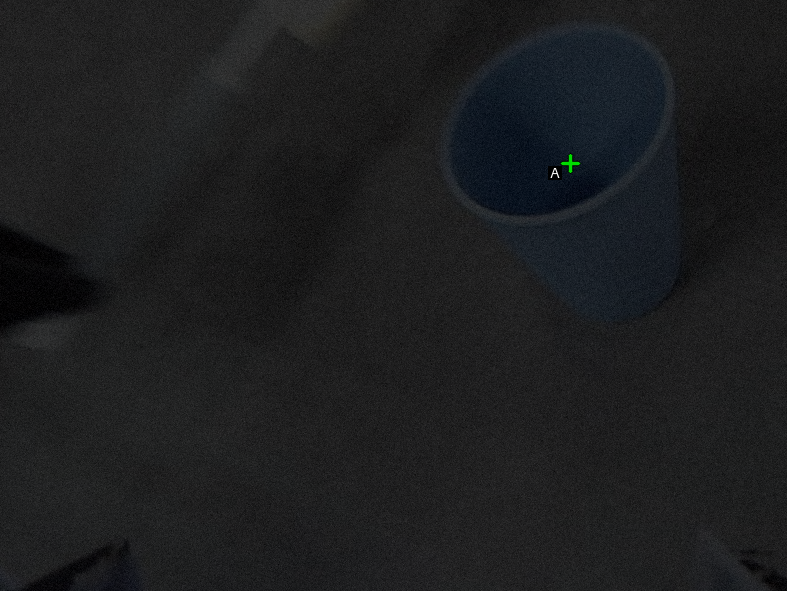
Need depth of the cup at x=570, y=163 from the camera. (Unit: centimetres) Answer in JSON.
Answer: {"estimate_cm": 35.1}
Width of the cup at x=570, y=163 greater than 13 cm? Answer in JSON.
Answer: {"estimate": false}
